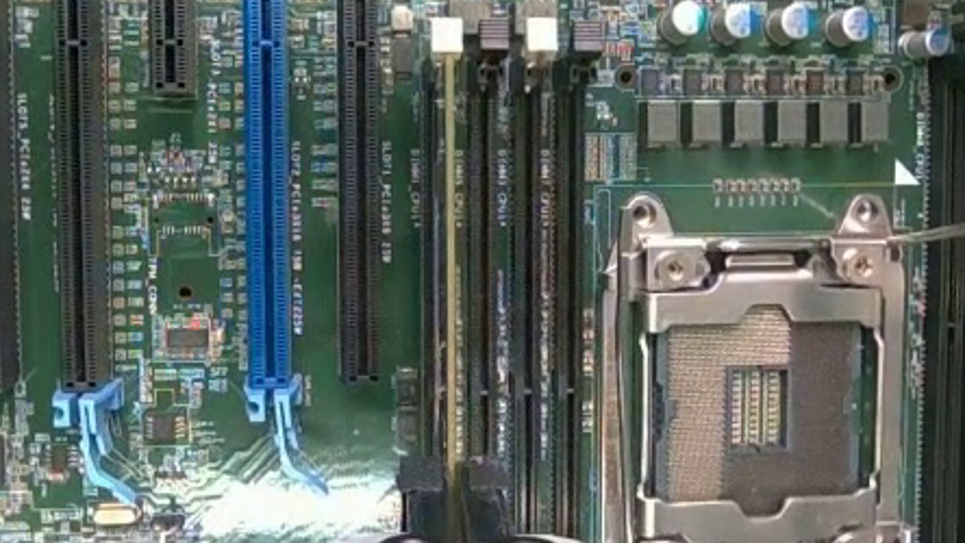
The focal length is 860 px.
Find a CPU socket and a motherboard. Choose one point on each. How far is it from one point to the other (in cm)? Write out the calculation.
CPU socket: at (753, 352), depth ≈ 20.4 cm
Motherboard: at (353, 142), depth ≈ 19.4 cm
Difference across the image ≈ 10.7 cm
Depth difference = 20.4 − 19.4 = 1.0 cm
Distance = √(difference across the image² + depth difference²) = √(10.7² + 1.0²) = 10.7 cm
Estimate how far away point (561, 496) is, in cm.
20.2
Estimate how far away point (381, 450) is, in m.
0.20
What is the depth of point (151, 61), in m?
0.19
